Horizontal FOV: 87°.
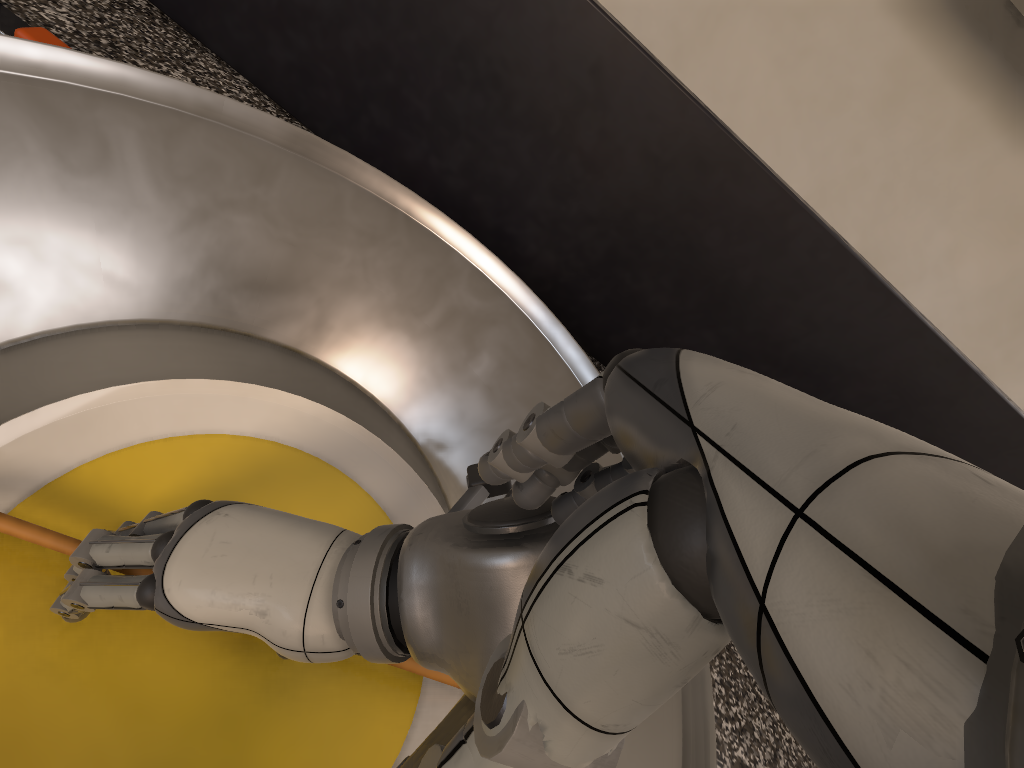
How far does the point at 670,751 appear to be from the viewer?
41.3 cm

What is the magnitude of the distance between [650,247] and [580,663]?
837mm

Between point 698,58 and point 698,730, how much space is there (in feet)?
3.949

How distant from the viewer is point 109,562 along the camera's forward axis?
0.935ft

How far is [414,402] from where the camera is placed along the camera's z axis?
2.047ft

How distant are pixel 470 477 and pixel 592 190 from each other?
0.626m

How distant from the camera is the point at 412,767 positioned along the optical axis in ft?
0.673

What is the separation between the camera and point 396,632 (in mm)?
247

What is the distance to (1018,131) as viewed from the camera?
1.054 m

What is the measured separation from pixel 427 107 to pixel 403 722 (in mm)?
795

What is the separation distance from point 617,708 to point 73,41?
38.09 inches

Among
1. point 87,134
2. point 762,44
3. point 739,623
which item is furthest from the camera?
point 762,44

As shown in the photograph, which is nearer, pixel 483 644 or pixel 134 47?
pixel 483 644

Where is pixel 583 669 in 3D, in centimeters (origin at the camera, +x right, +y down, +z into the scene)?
(1.2, 4.6, 8.6)

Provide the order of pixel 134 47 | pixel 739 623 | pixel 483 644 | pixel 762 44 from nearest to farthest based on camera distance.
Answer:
pixel 739 623 < pixel 483 644 < pixel 134 47 < pixel 762 44

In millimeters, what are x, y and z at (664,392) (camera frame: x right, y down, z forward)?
(30, 2, 105)

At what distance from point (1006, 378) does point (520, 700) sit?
1.741 meters

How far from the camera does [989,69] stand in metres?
1.013

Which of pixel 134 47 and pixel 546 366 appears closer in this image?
pixel 546 366

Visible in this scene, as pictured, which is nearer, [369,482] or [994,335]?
[369,482]

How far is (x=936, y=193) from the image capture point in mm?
1146

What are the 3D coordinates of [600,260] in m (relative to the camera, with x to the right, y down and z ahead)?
(0.147, -0.204, 0.886)

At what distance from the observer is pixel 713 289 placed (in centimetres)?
86.6
